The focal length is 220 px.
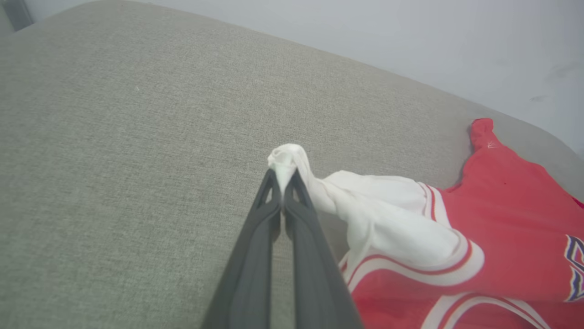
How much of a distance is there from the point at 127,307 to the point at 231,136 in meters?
0.14

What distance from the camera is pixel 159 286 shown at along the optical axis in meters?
0.13

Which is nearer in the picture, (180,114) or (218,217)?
(218,217)

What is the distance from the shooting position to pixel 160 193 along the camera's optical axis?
157mm

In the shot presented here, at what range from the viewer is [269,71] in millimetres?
295

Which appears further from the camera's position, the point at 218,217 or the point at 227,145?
the point at 227,145

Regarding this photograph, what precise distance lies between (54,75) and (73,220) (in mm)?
164

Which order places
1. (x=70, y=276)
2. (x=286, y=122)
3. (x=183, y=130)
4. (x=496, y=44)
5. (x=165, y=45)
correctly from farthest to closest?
(x=496, y=44)
(x=165, y=45)
(x=286, y=122)
(x=183, y=130)
(x=70, y=276)

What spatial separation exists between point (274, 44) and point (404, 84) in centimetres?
23.4

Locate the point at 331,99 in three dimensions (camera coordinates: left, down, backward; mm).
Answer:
(-53, -72, -288)

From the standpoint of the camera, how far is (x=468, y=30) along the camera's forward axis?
0.52 metres

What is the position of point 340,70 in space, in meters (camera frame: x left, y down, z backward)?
(-0.080, -0.138, -0.363)

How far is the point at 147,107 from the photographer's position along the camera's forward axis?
7.95 inches

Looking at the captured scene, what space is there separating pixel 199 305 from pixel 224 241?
0.04 meters

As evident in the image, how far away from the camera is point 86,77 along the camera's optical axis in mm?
210

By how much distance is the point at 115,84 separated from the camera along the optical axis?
0.695 feet

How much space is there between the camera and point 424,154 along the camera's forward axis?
26.2 centimetres
